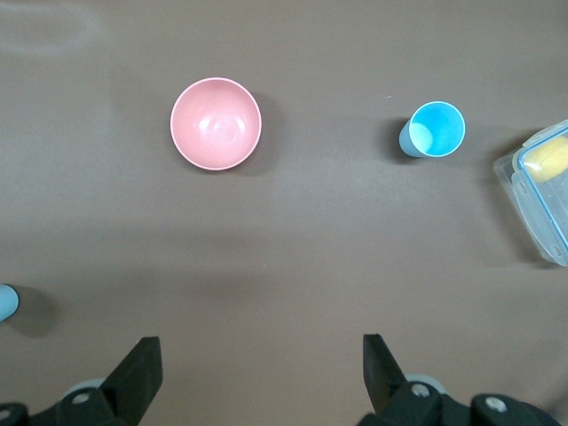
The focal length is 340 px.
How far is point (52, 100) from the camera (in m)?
0.556
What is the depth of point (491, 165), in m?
0.543
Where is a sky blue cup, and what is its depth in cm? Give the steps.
Position in the image: (432, 133)
Endpoints: (432, 102), (432, 156)
Size in the image = 156 - 102 = 54 px
True size ≈ 8.2 cm
Distance = focal length × true size / size in the image = 340 × 8.2 / 54 = 51.6 cm
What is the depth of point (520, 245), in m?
0.548
